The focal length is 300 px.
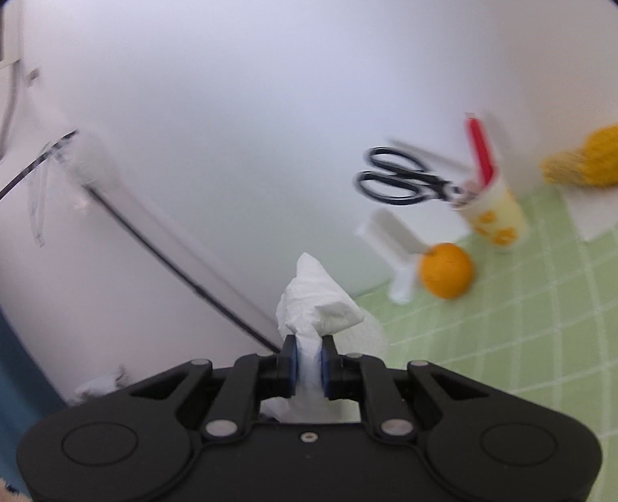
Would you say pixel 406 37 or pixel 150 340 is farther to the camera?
pixel 150 340

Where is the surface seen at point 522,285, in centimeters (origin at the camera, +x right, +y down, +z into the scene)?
(19.6, 2.9, 22.3)

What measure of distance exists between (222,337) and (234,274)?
6.85 inches

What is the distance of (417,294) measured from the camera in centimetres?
38.3

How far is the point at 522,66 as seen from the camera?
8.03 inches

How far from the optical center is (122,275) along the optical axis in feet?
2.209

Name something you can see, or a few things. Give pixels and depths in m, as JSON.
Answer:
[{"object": "crumpled white paper towel", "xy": [317, 310], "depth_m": 0.128}]

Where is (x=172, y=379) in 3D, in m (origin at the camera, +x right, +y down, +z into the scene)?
(-0.038, 0.035, 0.072)

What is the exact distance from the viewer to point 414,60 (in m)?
0.263

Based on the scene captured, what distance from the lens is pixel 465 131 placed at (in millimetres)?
287

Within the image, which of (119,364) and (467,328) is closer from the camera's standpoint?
(467,328)

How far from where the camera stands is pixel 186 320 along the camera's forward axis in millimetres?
717

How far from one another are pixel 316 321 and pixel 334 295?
0.060 ft

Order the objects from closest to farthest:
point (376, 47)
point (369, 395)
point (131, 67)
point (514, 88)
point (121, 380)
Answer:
1. point (369, 395)
2. point (514, 88)
3. point (376, 47)
4. point (131, 67)
5. point (121, 380)

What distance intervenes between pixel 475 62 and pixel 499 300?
9.60 inches

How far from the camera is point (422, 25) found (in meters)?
0.231

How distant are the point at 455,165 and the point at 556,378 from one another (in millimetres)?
263

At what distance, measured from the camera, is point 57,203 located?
62.4 cm
